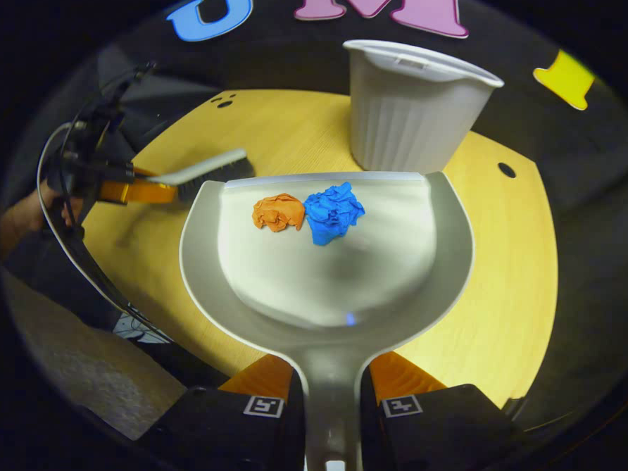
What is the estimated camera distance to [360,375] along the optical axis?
0.09 m

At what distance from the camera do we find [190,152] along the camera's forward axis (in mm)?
479

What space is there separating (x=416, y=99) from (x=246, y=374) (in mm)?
314

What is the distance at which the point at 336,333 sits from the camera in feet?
0.47

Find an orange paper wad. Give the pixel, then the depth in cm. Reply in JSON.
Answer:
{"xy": [278, 212], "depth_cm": 19.0}

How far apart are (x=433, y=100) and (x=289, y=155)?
297mm

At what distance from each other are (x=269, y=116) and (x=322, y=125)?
0.17 m

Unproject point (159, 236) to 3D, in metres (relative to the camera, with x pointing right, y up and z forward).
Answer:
(-0.292, 0.002, 0.353)

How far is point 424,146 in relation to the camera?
255mm

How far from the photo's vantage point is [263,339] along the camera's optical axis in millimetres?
125

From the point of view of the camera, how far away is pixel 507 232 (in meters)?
0.29

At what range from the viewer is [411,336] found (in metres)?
0.11

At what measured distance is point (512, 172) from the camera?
358mm

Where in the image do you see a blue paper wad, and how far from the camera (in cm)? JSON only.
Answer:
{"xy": [334, 210], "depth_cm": 18.3}

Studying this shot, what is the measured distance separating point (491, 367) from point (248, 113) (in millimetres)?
838

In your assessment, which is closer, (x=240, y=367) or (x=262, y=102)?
(x=240, y=367)

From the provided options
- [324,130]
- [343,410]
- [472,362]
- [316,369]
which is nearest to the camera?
[343,410]

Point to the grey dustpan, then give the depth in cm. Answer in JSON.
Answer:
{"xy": [331, 294], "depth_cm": 16.5}

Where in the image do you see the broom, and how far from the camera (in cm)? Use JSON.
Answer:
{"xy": [210, 171], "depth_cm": 31.5}

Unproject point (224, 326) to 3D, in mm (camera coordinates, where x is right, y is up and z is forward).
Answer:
(-55, -61, 119)

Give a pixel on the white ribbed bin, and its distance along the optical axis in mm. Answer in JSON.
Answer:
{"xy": [410, 108], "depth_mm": 208}

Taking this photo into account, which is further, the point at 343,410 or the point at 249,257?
the point at 249,257
